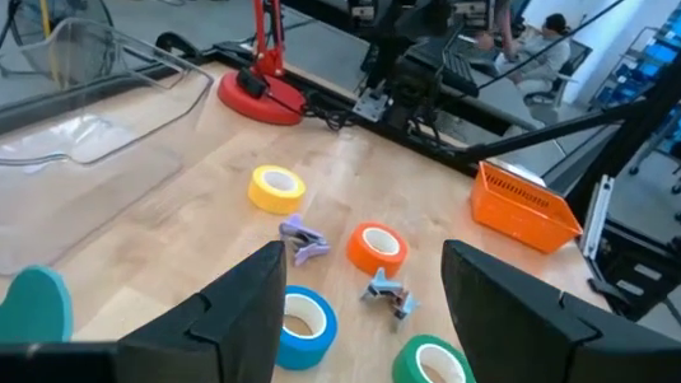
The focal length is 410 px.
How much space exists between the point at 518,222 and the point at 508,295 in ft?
1.941

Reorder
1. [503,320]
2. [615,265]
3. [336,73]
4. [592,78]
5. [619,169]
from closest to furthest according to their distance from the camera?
[503,320], [619,169], [615,265], [336,73], [592,78]

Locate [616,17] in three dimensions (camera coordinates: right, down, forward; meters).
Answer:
(2.835, -1.795, 4.268)

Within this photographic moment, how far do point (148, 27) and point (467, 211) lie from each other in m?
3.373

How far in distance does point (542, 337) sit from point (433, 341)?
309mm

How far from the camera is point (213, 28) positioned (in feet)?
12.365

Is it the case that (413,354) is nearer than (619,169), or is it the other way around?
(413,354)

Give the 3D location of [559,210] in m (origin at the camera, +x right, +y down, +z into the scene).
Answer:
(0.352, 0.030, 0.676)

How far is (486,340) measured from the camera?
0.276 ft

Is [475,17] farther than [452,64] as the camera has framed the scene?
No

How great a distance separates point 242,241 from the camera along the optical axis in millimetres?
401

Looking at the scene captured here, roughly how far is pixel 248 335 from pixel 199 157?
45.0 cm

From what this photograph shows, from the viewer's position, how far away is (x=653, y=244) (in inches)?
30.74

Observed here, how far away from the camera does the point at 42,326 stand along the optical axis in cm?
16.0

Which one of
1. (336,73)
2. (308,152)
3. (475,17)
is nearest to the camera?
(475,17)

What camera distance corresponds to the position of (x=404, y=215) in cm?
56.4

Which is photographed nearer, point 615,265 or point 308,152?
point 308,152

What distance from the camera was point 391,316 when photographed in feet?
1.301

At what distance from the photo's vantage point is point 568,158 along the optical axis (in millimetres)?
818

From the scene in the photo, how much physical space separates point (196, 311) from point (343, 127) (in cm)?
68.4

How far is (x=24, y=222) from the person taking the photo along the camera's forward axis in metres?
0.319

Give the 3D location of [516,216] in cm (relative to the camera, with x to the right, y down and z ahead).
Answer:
(25.8, 3.7, 61.7)

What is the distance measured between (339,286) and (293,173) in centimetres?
15.7
